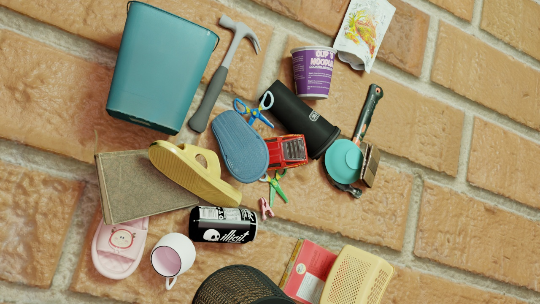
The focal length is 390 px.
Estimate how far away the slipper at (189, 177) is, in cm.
85.3
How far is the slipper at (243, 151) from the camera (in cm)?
90.4
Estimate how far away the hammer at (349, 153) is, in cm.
108.2
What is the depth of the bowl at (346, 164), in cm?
101.3
